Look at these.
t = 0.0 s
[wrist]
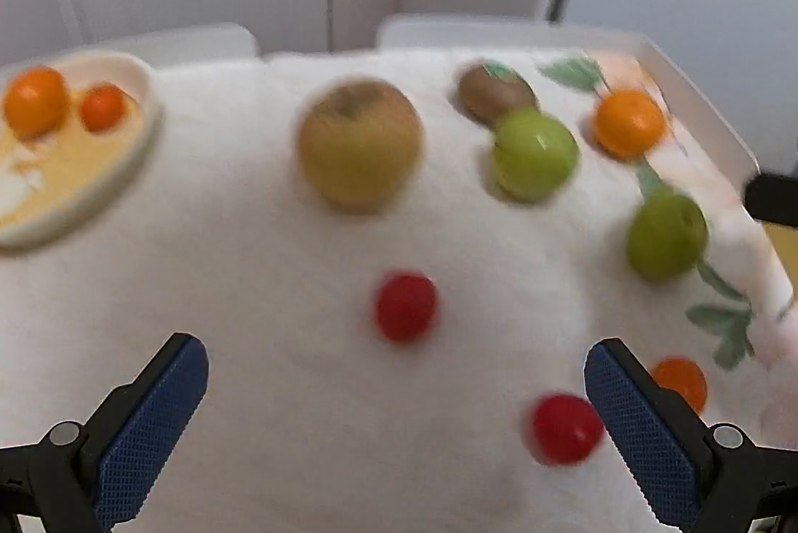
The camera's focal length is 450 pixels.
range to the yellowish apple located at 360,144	221 millimeters
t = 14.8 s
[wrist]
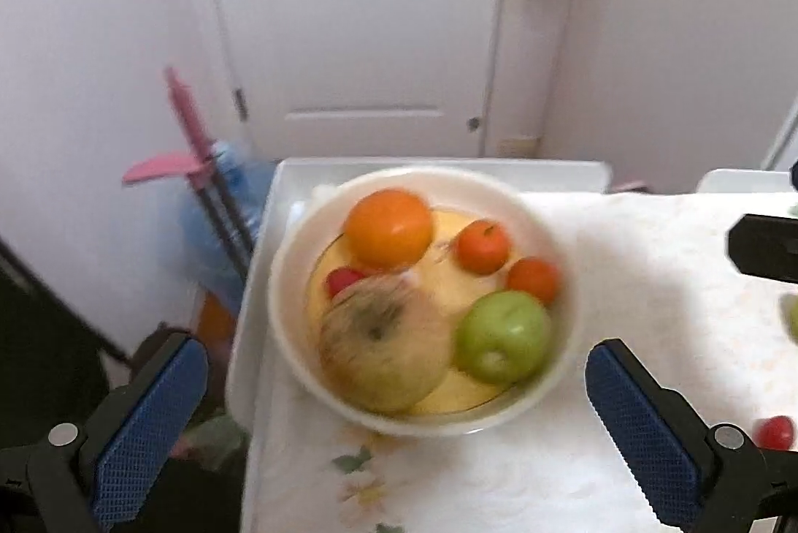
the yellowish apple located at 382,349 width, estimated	68 millimeters
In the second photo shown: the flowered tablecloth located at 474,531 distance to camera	203 millimeters
